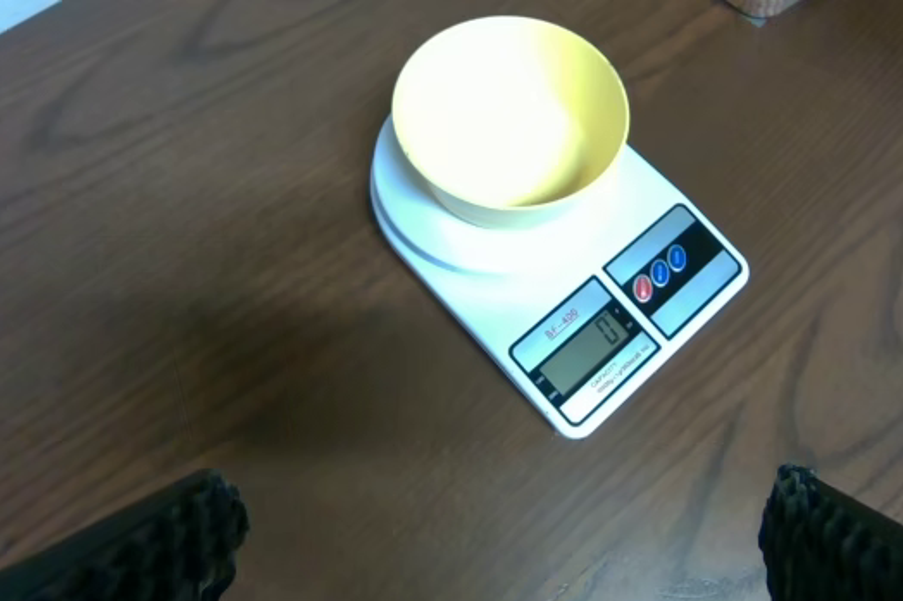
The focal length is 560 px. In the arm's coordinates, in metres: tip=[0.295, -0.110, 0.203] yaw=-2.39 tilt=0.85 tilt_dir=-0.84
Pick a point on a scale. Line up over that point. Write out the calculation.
Scale: at (581, 295)
Going straight down, the gripper lands at: (498, 528)
Error right in the picture ≈ 0.044 m
Error up in the picture ≈ 0.122 m
Picture right, in the arm's axes = (cos(yaw), sin(yaw)) = (cos(-2.39), sin(-2.39)) = (-0.731, -0.683)
Picture up, in the arm's axes = (-sin(yaw), cos(yaw)) = (0.683, -0.731)
Move = error right × picture right + error up × picture up = 0.044 × (-0.731, -0.683) + 0.122 × (0.683, -0.731) = (0.051, -0.119) m
Target = tip + move = (0.295, -0.110) + (0.051, -0.119) = (0.346, -0.229) m
Distance to move = √(0.051² + (-0.119)²) = 0.129 m
Lined up to begin with (within 0.02 m)? 0.129 ≥ 0.02, so no
